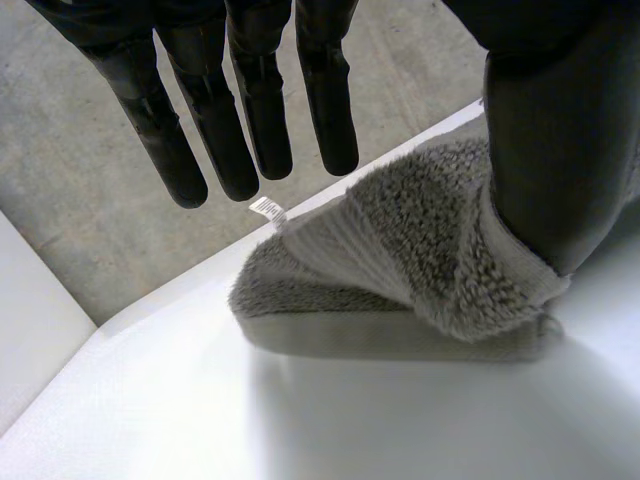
Say the depth of the point at <110, 403>. [centimeters] Roughly 29.0 cm
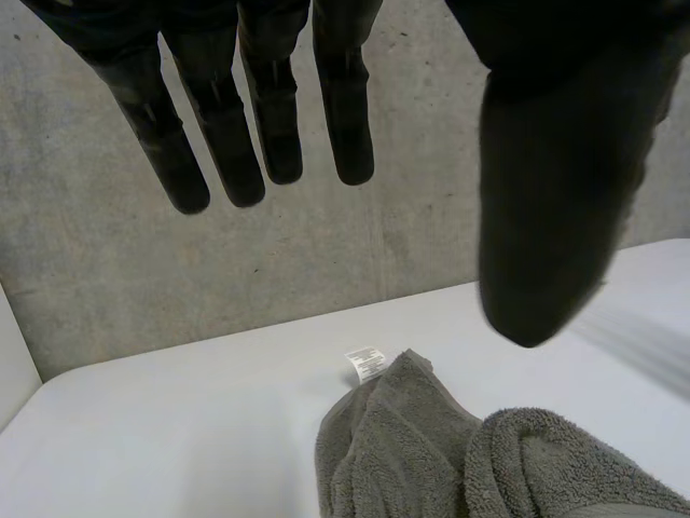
Say the depth of the point at <97, 263>. [centimeters] Roughly 63.5 cm
